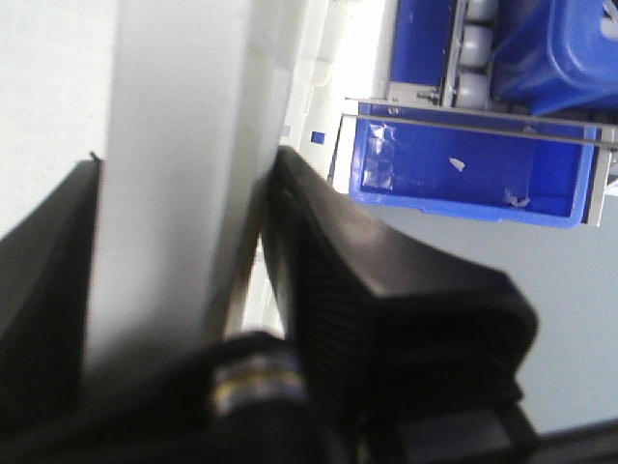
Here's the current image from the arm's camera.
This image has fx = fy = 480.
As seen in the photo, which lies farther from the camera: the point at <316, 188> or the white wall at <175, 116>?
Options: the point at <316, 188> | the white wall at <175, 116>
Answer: the point at <316, 188>
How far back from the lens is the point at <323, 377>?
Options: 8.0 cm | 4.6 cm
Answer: 8.0 cm
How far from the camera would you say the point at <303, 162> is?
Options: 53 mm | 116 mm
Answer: 116 mm
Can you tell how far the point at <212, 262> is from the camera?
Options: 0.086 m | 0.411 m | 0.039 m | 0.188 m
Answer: 0.086 m
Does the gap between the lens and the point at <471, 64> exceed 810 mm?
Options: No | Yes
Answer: No
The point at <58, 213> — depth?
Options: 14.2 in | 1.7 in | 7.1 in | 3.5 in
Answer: 3.5 in
